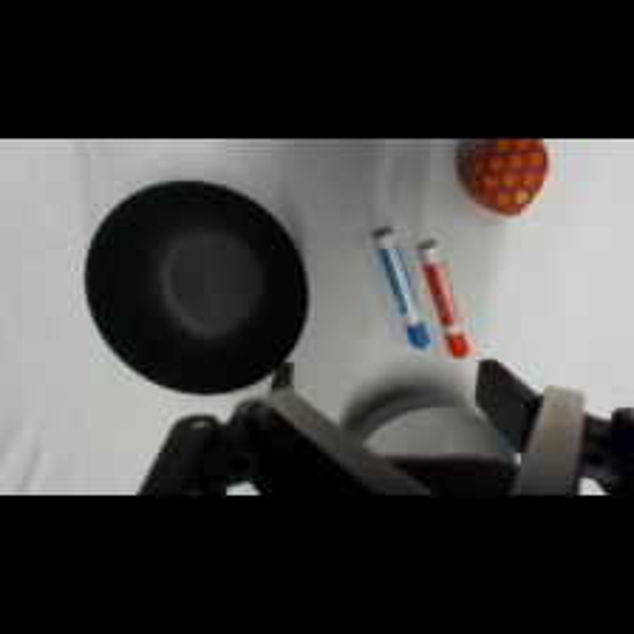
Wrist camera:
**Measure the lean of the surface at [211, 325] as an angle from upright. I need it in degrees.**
84

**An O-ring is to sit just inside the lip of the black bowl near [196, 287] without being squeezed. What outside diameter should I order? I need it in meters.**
0.165

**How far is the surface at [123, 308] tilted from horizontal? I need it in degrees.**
66

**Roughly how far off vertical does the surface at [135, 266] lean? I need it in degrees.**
29

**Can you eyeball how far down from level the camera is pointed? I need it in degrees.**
74

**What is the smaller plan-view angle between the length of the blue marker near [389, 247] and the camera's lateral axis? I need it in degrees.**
68

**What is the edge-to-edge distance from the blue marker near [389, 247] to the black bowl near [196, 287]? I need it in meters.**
0.076

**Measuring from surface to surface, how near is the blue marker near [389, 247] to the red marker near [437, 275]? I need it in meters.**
0.014

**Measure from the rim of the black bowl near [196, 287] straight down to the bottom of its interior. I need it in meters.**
0.057

